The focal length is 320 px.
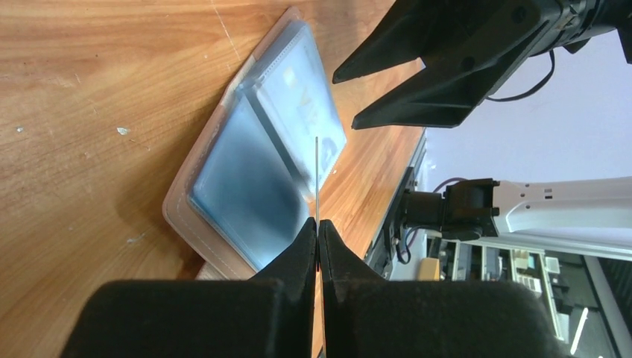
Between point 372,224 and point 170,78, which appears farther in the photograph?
point 372,224

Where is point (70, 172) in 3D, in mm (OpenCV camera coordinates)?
(-77, -3, 98)

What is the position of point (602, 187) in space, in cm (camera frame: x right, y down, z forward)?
(34.6, 0.6, 39.1)

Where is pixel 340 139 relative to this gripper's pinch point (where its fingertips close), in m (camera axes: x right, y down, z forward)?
(0.015, -0.051, 0.092)

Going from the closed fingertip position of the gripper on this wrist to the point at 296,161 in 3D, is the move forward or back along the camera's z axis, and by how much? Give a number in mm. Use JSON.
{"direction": "forward", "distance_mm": 47}

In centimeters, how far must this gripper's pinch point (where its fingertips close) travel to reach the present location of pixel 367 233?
25.3

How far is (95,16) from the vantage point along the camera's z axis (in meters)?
0.101

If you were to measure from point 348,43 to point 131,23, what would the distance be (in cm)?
21.9

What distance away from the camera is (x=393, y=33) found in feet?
0.696

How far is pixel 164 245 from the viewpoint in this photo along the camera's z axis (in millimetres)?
130

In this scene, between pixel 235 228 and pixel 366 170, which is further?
pixel 366 170

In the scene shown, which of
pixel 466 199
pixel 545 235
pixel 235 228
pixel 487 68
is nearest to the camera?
pixel 235 228

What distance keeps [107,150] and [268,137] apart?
0.079 metres

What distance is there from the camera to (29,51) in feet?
0.285

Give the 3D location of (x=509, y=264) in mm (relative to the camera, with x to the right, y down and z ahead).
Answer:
(2648, 1156, 4502)

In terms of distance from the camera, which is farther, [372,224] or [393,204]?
[393,204]

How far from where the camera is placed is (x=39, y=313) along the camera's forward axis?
0.305 feet

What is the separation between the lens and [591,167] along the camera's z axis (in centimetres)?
67.7

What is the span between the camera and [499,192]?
0.455 meters

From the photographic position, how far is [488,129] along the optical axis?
729 mm

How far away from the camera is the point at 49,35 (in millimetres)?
91

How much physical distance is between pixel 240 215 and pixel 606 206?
449 mm

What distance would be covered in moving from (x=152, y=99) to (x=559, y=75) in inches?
29.64

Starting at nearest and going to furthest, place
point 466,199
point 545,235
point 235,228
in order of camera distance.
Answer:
point 235,228, point 466,199, point 545,235

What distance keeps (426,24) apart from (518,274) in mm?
5119

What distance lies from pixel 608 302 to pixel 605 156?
4.298 meters

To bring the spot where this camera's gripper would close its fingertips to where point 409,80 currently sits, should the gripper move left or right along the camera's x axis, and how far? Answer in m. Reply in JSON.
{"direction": "right", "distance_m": 0.057}
